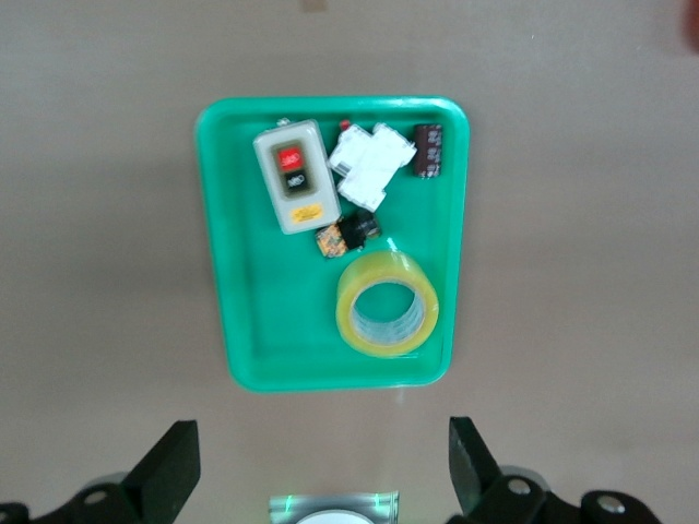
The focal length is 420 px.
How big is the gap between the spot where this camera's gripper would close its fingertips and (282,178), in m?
0.28

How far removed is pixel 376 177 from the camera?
0.41 meters

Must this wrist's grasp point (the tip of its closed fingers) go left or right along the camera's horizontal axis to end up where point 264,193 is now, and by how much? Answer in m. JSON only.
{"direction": "left", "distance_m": 0.082}

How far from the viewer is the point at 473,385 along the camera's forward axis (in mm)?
559

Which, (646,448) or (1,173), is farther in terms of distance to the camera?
(646,448)

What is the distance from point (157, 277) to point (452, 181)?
0.34 m

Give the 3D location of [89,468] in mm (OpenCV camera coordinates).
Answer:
(-362, 278, 576)

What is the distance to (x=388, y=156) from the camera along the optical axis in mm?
405

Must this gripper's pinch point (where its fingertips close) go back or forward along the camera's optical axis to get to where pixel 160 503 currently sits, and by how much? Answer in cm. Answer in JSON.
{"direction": "back", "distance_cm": 4.4}

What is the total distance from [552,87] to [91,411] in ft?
2.17

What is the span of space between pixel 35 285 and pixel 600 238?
646 mm

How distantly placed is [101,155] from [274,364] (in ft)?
0.98

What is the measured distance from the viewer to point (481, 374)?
1.812 ft

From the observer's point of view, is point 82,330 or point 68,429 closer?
point 82,330

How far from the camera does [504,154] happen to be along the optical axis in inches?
17.52

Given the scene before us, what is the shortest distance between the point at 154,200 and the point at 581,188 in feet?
1.51

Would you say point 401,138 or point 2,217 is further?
point 2,217

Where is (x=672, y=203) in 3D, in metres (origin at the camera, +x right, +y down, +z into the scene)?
(0.363, -0.072, 0.476)

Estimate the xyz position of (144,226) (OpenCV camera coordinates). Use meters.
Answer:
(-0.224, -0.043, 0.453)

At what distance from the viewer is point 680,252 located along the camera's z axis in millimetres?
501

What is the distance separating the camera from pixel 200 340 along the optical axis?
50.9 centimetres

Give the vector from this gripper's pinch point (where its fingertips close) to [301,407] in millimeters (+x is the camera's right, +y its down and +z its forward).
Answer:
(-57, 124, 392)

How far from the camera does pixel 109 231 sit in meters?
0.45

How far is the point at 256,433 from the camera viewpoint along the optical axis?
1.866 ft

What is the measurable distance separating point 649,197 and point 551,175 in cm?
12.2

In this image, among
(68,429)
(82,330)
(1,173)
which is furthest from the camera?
(68,429)

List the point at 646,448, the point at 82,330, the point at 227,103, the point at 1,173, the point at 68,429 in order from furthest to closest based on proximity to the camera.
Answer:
the point at 646,448 > the point at 68,429 > the point at 82,330 > the point at 1,173 > the point at 227,103
